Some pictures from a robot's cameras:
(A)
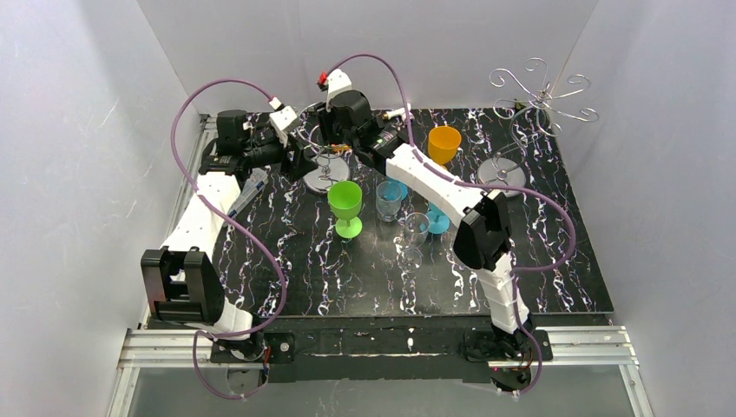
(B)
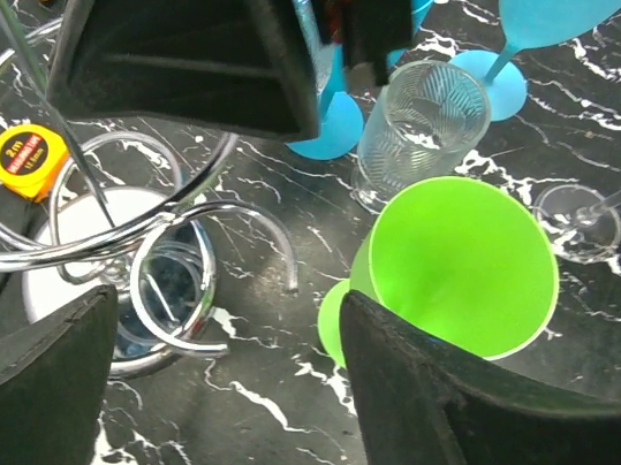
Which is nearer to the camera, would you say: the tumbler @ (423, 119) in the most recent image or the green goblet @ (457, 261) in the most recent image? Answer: The green goblet
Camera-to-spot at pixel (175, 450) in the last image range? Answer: 33.1 cm
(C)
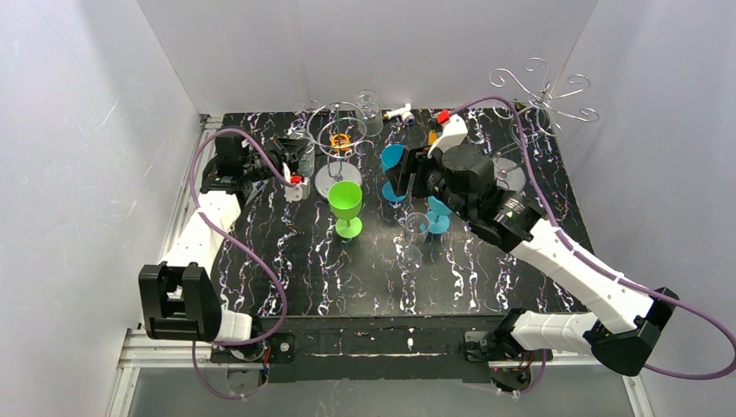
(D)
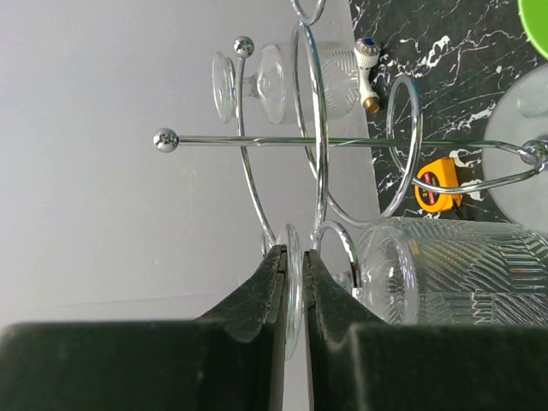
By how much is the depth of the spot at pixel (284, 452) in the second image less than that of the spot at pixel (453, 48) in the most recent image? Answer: 5.2 cm
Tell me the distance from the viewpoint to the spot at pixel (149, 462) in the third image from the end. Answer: 32.6 cm
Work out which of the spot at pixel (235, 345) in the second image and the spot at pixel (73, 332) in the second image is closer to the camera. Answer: The spot at pixel (73, 332) in the second image
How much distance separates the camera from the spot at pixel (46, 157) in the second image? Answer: 37.1 cm
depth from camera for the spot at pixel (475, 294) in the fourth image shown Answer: 13.2 cm
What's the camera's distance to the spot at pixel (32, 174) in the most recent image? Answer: 48.1 cm
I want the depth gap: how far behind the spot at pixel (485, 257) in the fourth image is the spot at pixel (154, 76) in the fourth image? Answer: 39.6 cm
